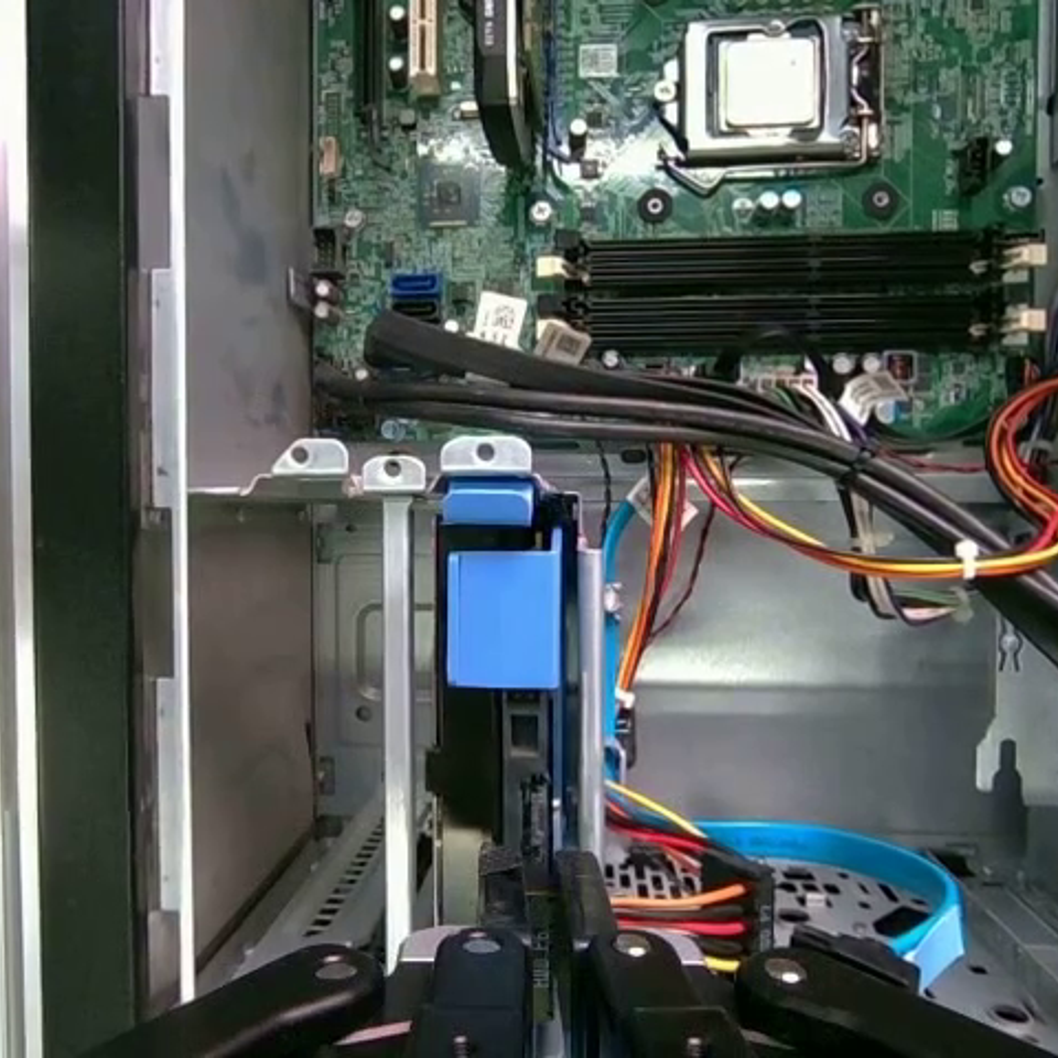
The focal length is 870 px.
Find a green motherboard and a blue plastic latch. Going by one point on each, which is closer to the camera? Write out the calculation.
Green motherboard: pixel (415, 199), depth: about 31.2 cm
Blue plastic latch: pixel (503, 594), depth: about 16.9 cm
Compare the depths: 16.9 < 31.2
Closer: blue plastic latch
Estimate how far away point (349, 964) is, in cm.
10.5
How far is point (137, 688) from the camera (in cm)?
16.2
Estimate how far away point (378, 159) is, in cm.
31.3
